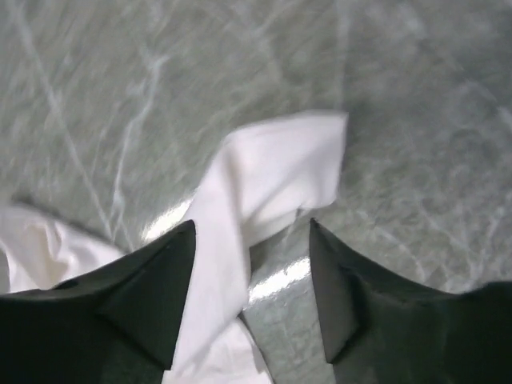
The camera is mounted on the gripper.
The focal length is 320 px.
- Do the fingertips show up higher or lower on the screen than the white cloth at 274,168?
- lower
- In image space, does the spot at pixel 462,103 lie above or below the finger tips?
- above
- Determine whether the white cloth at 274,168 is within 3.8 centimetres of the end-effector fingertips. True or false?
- false
